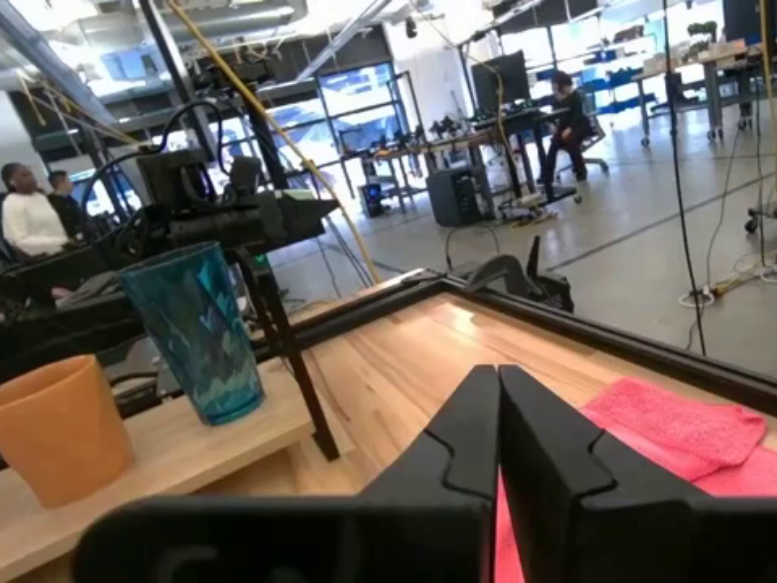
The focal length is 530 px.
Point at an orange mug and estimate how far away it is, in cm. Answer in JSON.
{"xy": [47, 418], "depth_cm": 39.4}
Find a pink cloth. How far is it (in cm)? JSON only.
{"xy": [700, 438], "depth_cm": 37.0}
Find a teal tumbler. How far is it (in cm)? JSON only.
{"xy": [177, 285], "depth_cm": 43.8}
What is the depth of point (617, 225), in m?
3.724
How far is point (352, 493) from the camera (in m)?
0.418
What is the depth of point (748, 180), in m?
3.957
